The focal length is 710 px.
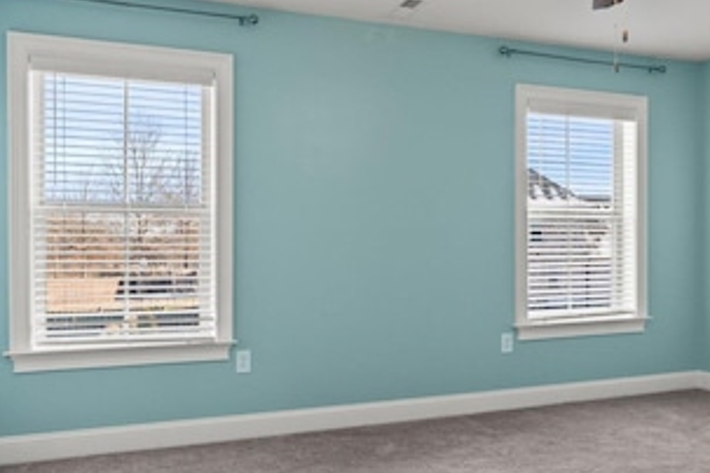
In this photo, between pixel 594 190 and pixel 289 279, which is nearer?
pixel 289 279

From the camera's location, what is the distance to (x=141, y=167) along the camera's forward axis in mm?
4106

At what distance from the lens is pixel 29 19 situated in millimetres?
3932

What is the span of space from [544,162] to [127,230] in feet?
9.32

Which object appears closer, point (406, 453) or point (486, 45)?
point (406, 453)

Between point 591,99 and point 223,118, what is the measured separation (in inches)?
105

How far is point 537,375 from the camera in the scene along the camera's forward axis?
16.0 feet

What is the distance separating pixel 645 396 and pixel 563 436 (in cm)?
134

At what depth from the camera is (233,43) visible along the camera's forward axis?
427 cm

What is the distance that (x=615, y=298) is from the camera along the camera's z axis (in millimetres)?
5240

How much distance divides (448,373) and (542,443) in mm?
899

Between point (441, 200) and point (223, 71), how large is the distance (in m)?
1.58

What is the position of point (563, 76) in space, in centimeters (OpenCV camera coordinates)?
(151, -114, 506)

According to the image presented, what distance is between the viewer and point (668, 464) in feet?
11.5

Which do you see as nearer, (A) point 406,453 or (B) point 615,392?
(A) point 406,453

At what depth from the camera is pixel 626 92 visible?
5250 millimetres

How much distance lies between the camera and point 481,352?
187 inches

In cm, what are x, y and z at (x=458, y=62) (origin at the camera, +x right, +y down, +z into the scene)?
(70, -116, 478)

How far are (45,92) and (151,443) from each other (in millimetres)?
1991

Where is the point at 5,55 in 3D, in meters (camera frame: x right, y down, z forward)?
(-1.79, -0.93, 3.88)

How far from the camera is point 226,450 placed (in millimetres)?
3948
